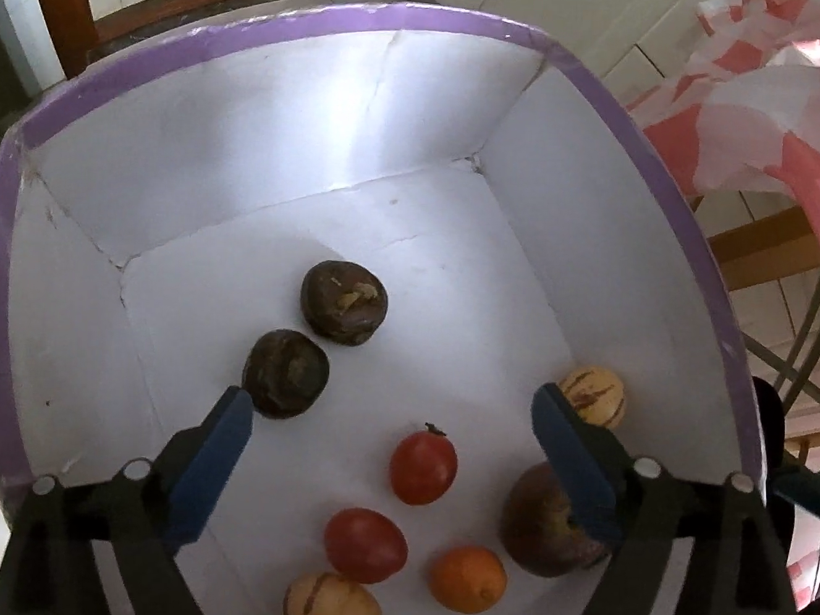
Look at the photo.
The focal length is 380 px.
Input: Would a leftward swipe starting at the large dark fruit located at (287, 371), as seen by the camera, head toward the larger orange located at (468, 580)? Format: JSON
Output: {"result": "no"}
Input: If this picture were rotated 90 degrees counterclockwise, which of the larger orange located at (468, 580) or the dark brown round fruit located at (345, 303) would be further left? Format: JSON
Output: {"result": "the dark brown round fruit"}
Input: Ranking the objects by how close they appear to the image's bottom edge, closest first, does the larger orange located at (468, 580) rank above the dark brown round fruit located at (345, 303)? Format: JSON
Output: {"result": "yes"}
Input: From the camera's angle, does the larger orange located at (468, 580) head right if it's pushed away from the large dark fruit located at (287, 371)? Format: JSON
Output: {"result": "yes"}
